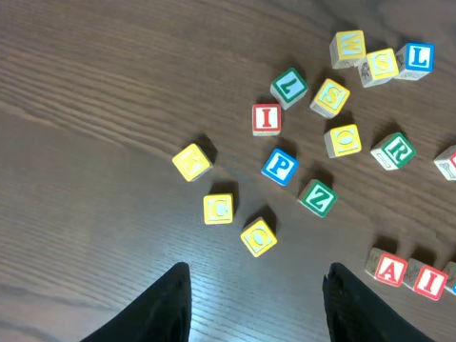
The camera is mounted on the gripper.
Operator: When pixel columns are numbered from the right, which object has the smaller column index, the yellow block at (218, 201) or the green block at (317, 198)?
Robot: The green block
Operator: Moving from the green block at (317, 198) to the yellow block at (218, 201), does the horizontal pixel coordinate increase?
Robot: No
